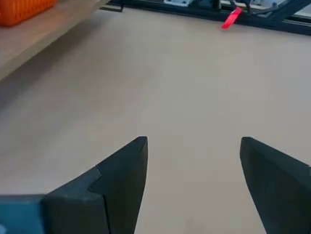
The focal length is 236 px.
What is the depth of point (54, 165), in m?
0.204
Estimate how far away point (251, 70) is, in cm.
37.7
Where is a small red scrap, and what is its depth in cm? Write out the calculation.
Location: (230, 18)
Edge pixels: (223, 30), (240, 7)
Apparent size = √((240 - 223)² + (30 - 7)²) = 29 px
Physical size ≈ 5.8 cm
Distance = focal length × physical size / apparent size = 236 × 5.8 / 29 = 47.2 cm
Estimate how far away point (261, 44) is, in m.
0.458
